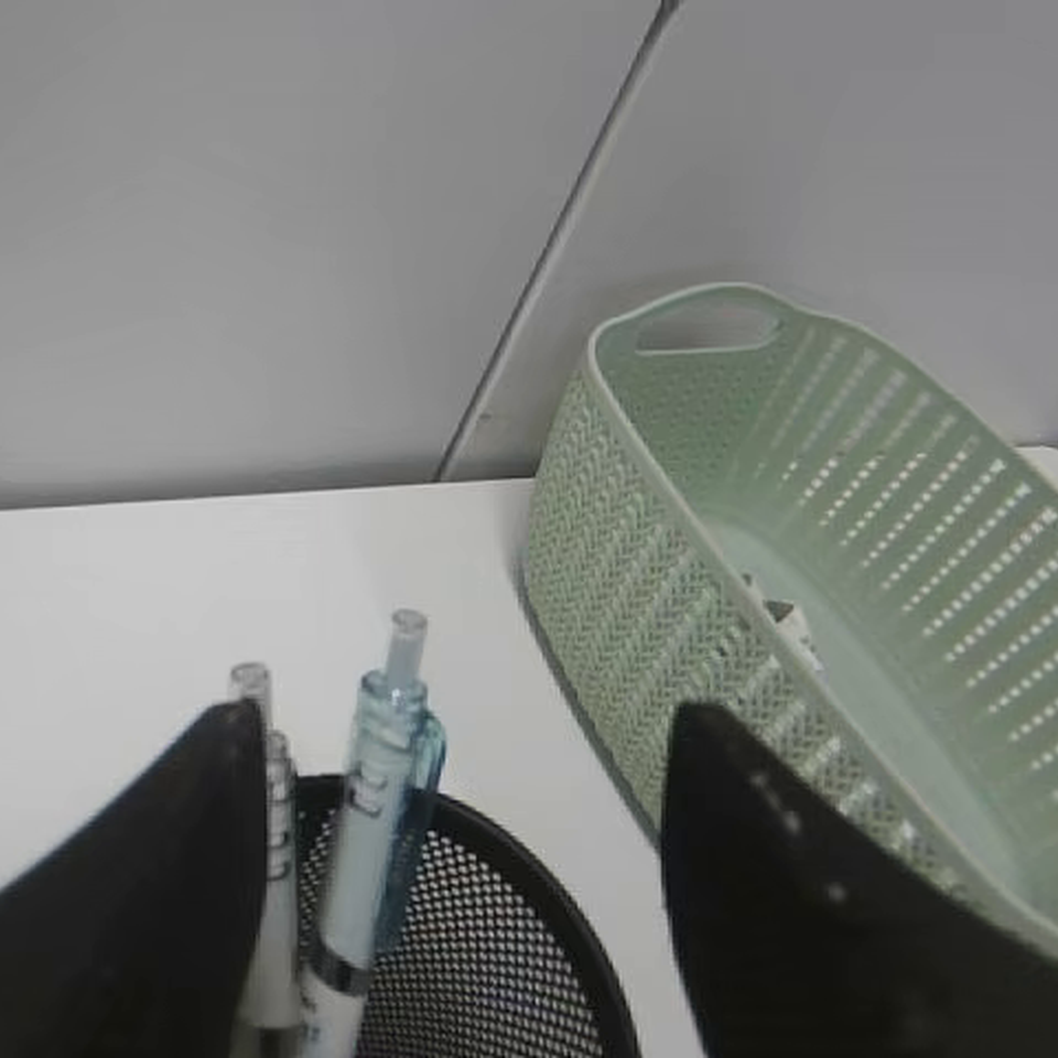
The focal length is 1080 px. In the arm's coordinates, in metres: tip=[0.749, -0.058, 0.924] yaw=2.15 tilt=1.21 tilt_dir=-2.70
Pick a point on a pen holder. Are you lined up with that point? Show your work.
Pen holder: pixel (556, 937)
Spot straight below the gripper: (297, 1008)
Offset right in the picture: about 0.038 m
Offset up in the picture: about 0.013 m
Picture right, in the arm's axes = (cos(yaw), sin(yaw)) = (cos(2.15), sin(2.15)) = (-0.547, 0.837)
Picture up, in the arm's axes = (-sin(yaw), cos(yaw)) = (-0.837, -0.547)
Move = offset right * picture right + offset up * picture up = 0.038 * (-0.547, 0.837) + 0.013 * (-0.837, -0.547) = (-0.032, 0.025) m
Goal = tip + move = (0.749, -0.058) + (-0.032, 0.025) = (0.717, -0.033) m
Distance to move = sqrt((-0.032)^2 + 0.025^2) = 0.041 m
Lined up (within 0.02 m)? 0.041 >= 0.02, so no
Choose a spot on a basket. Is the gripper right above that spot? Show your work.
Basket: pixel (774, 530)
Spot straight below the gripper: (297, 1008)
Offset right in the picture: about 0.183 m
Offset up in the picture: about 0.228 m
Picture right, in the arm's axes = (cos(yaw), sin(yaw)) = (cos(2.15), sin(2.15)) = (-0.547, 0.837)
Picture up, in the arm's axes = (-sin(yaw), cos(yaw)) = (-0.837, -0.547)
Move = offset right * picture right + offset up * picture up = 0.183 * (-0.547, 0.837) + 0.228 * (-0.837, -0.547) = (-0.291, 0.028) m
Goal = tip + move = (0.749, -0.058) + (-0.291, 0.028) = (0.458, -0.030) m
Distance to move = sqrt((-0.291)^2 + 0.028^2) = 0.292 m
Lined up (within 0.02 m)? 0.292 >= 0.02, so no
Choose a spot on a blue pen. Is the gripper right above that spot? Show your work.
Blue pen: pixel (380, 803)
Spot straight below the gripper: (297, 1008)
Offset right in the picture: about 0.001 m
Offset up in the picture: about 0.016 m
Picture right, in the arm's axes = (cos(yaw), sin(yaw)) = (cos(2.15), sin(2.15)) = (-0.547, 0.837)
Picture up, in the arm's axes = (-sin(yaw), cos(yaw)) = (-0.837, -0.547)
Move = offset right * picture right + offset up * picture up = 0.001 * (-0.547, 0.837) + 0.016 * (-0.837, -0.547) = (-0.014, -0.008) m
Goal = tip + move = (0.749, -0.058) + (-0.014, -0.008) = (0.735, -0.066) m
Distance to move = sqrt((-0.014)^2 + (-0.008)^2) = 0.016 m
Lined up (within 0.02 m)? 0.016 < 0.02, so yes
